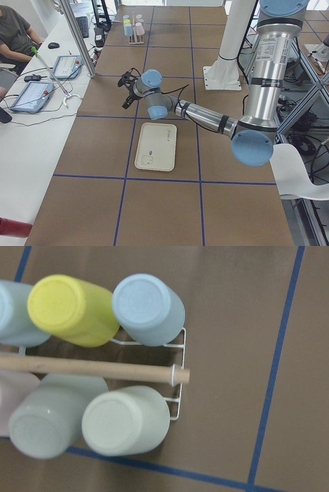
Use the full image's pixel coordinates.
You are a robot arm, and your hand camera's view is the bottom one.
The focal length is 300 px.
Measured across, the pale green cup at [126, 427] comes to 0.06 m.
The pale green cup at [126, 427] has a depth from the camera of 0.27 m.
